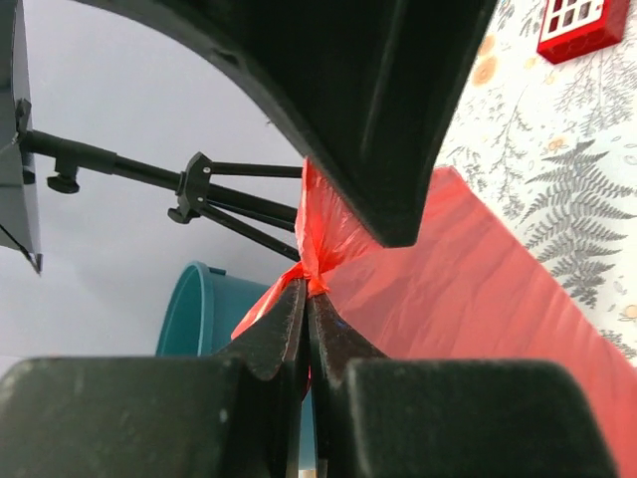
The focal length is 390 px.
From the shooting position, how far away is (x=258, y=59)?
85 millimetres

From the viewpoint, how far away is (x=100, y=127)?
0.543 m

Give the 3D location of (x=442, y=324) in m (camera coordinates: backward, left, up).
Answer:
(-0.178, -0.060, -0.037)

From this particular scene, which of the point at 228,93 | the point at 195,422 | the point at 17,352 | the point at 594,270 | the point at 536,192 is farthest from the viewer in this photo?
the point at 228,93

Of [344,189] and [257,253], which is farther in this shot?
[257,253]

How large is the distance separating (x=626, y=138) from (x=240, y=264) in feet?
1.643

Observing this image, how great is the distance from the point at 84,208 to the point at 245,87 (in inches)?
20.53

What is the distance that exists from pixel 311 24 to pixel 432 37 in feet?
0.108

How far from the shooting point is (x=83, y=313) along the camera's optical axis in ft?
1.747

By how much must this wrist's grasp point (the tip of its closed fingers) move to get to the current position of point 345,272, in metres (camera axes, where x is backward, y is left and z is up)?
(-0.004, -0.015, 0.006)

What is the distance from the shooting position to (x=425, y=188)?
0.404ft

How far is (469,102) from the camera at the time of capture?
0.512 meters

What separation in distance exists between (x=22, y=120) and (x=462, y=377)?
0.270 meters

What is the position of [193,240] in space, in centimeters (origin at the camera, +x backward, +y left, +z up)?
(-59.3, 17.8, 0.3)

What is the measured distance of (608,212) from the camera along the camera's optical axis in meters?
0.336

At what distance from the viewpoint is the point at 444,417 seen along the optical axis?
0.100 ft

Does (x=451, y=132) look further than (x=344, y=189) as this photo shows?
Yes

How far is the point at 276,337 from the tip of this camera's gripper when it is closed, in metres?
0.060

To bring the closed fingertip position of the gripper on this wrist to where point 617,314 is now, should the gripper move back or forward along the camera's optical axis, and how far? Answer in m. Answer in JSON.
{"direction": "forward", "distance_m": 0.163}

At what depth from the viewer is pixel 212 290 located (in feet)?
1.272

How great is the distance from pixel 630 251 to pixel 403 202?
302 mm

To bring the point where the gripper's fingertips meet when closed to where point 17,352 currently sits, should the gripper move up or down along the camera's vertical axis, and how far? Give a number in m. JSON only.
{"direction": "down", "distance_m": 0.124}

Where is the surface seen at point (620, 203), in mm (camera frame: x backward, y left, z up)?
(-329, -264, 33)

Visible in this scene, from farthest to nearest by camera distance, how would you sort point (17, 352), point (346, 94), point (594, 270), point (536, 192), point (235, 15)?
point (17, 352) → point (536, 192) → point (594, 270) → point (346, 94) → point (235, 15)

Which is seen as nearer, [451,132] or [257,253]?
[451,132]

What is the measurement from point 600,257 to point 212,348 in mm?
349

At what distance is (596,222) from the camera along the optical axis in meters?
0.342
